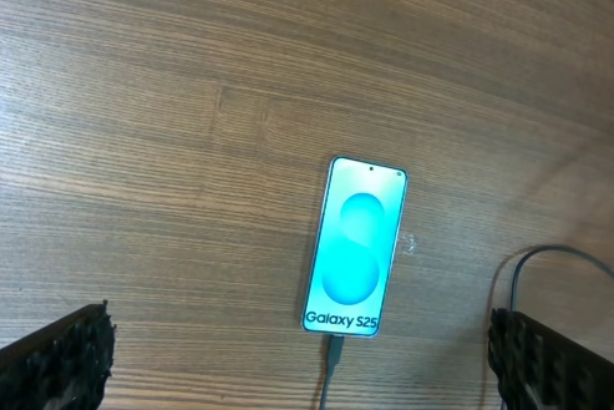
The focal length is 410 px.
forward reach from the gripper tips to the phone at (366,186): 9 inches
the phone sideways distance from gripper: 2 inches to the right
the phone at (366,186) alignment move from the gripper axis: 2 inches to the right, 3 inches down
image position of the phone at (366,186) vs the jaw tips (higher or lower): higher
